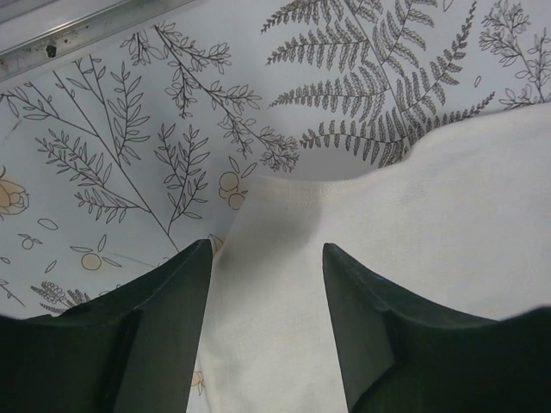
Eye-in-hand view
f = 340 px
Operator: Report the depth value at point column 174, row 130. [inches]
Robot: 5.8 in from the camera.
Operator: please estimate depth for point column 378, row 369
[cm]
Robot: I'd say 7.1 cm.
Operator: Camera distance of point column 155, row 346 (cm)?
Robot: Roughly 7.6 cm from the viewpoint.
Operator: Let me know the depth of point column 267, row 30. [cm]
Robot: Point column 267, row 30 sits about 14.1 cm away.
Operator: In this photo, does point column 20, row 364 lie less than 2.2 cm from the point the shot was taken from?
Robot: Nope
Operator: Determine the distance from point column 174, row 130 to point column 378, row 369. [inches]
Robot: Straight line: 4.8 in.
